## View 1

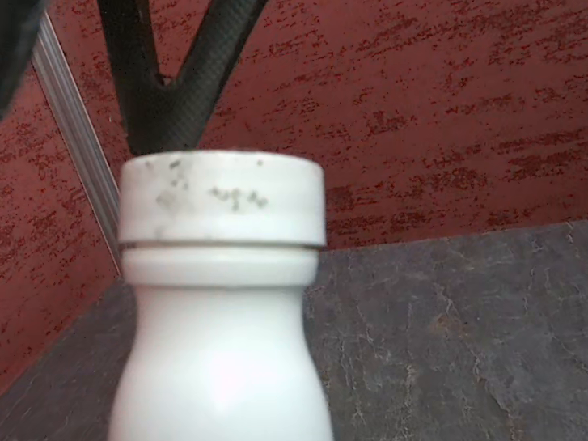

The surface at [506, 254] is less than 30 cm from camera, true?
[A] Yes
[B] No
[B]
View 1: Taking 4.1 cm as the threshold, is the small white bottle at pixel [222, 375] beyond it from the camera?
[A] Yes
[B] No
[A]
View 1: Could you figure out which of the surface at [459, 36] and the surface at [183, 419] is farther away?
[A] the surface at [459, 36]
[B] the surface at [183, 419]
[A]
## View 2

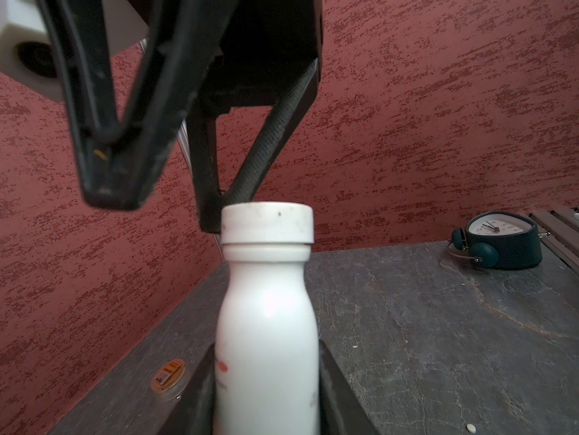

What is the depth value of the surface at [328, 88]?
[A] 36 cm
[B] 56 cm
[B]
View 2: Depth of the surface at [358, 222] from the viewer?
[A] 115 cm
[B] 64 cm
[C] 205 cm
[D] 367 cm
[B]
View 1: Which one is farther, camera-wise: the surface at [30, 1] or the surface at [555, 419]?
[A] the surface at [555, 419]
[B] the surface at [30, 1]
[A]
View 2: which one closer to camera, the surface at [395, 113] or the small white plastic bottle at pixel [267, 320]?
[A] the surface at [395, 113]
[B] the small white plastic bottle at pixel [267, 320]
[B]
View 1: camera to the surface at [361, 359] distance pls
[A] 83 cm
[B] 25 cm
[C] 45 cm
[C]
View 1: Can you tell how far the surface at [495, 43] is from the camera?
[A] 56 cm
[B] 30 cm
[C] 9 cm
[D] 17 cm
[A]
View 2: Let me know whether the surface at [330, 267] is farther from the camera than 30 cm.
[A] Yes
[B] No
[A]
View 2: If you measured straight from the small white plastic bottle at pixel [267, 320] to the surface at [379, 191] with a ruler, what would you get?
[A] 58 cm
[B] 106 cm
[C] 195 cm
[A]
